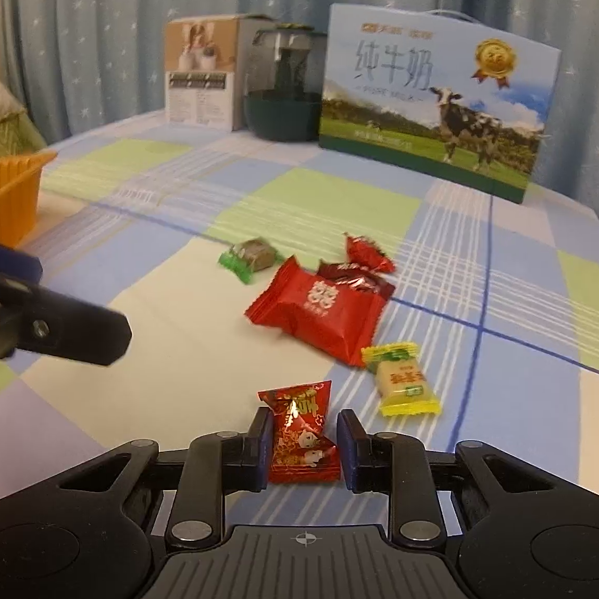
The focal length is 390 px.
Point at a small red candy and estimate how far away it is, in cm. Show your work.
Pixel: (362, 250)
Edges: (346, 244), (393, 263)
Apparent size = √((393 − 346)² + (263 − 244)²) = 51 px
Actual size ≈ 3.6 cm
Depth = focal length × actual size ÷ apparent size = 390 × 3.6 ÷ 51 = 27.5 cm
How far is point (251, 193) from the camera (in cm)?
35.5
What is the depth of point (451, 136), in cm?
39.9
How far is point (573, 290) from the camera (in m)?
0.28
